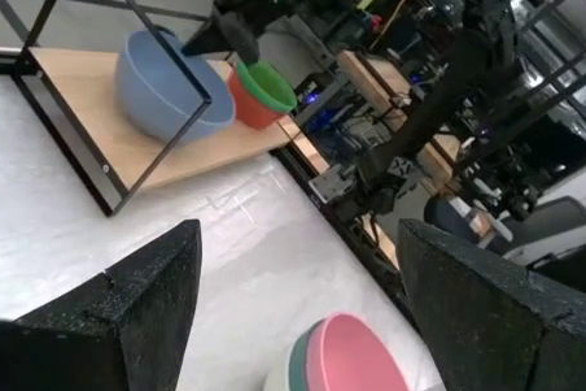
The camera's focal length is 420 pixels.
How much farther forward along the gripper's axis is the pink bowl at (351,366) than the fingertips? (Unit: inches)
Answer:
About 9.4 in
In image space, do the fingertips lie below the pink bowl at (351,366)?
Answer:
No
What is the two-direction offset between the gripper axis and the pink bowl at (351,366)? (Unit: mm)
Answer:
82 mm to the right, then 288 mm down
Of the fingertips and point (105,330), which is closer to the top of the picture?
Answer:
The fingertips
